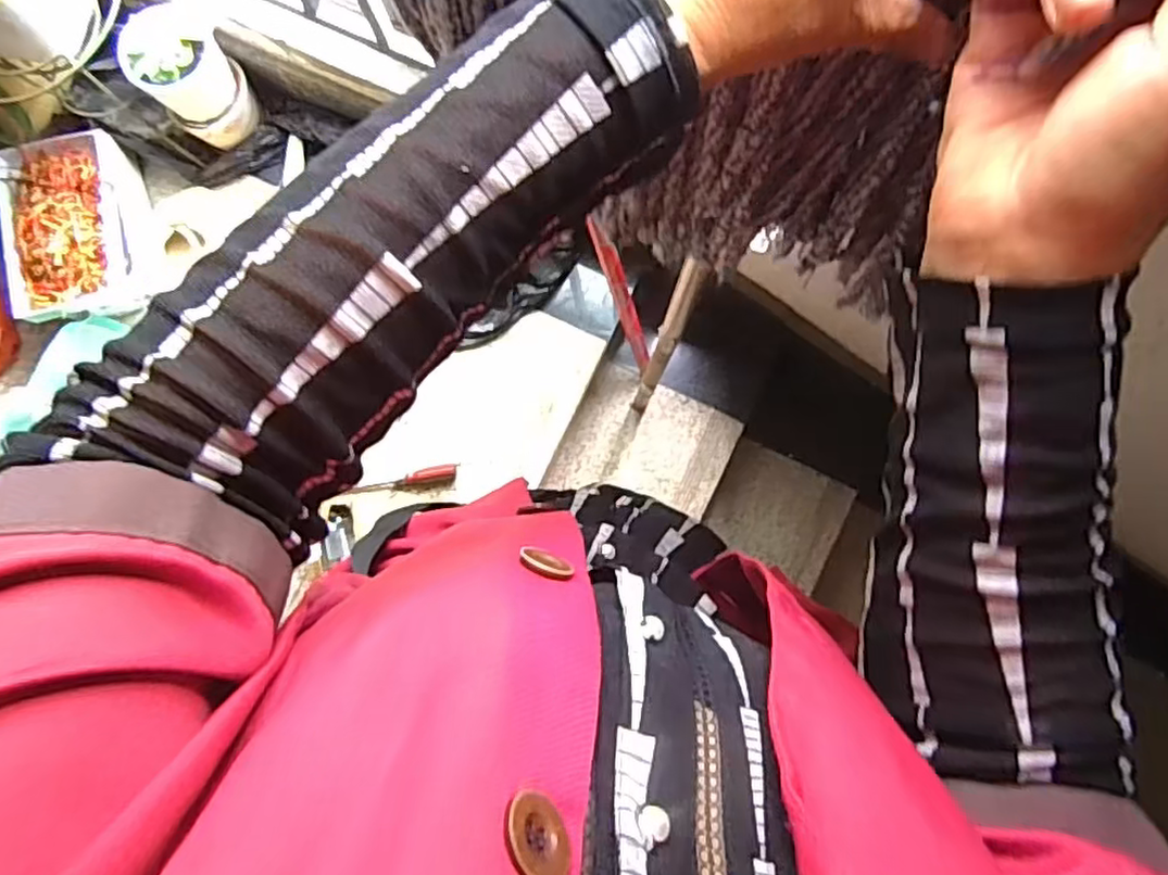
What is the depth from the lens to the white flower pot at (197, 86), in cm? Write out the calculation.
Edge pixels: (128, 17), (256, 129)
Physical size across the line of sight: about 26.4 cm
Size in the image = sqrt((256 - 128)^2 + (129 - 17)^2) = 170 px
Focal length: about 720 px
Depth = focal length * physical size / size in the image = 720 * 26.4 / 170 = 111.8 cm
